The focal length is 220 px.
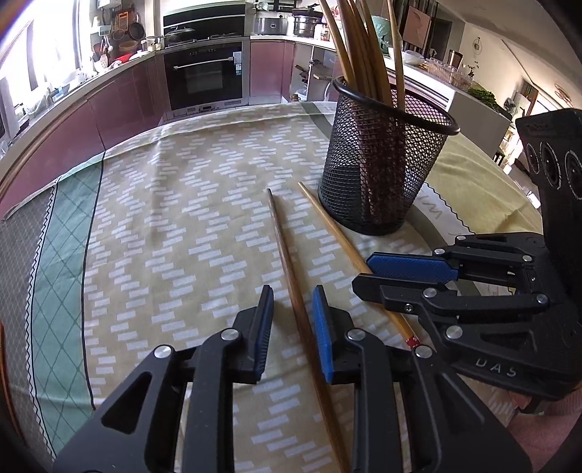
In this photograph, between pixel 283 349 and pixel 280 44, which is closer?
pixel 283 349

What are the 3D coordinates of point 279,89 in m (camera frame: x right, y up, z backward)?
(-0.141, 1.540, -1.995)

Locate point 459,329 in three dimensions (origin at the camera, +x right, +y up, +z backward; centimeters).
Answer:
(6.5, -3.6, -6.4)

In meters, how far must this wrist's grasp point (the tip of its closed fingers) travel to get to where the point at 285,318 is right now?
0.016

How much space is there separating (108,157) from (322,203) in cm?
24.9

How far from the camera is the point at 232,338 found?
0.075m

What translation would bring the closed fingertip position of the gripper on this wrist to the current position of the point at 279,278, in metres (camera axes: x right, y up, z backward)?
(-0.008, 0.009, -0.007)

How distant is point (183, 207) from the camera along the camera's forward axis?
6.50 inches

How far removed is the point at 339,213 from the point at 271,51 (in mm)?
2276

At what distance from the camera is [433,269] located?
11.1 centimetres

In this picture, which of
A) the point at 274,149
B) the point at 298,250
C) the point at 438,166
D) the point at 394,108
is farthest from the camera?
the point at 438,166

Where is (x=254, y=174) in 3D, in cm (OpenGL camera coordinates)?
(-3.5, 5.5, -19.5)

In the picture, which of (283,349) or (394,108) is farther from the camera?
(283,349)

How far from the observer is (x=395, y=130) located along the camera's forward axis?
102 millimetres

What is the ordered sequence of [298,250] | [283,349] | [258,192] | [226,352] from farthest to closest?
[258,192], [298,250], [283,349], [226,352]

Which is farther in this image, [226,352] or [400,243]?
[400,243]

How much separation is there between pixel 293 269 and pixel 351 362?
0.080 meters

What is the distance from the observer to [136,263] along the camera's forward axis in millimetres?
130

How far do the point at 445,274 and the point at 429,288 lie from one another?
0.028 metres

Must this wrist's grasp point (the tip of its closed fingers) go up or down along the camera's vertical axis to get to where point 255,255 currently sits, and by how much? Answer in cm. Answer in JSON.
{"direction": "up", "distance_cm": 2.2}

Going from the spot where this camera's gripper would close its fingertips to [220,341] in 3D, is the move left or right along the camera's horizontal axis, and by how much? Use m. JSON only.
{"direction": "left", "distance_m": 0.026}

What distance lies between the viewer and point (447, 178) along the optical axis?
232 millimetres

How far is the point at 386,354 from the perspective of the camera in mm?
64

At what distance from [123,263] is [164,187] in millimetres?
80

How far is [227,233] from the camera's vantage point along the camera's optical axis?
154mm

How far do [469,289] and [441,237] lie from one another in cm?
5.4

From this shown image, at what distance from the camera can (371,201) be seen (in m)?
0.145
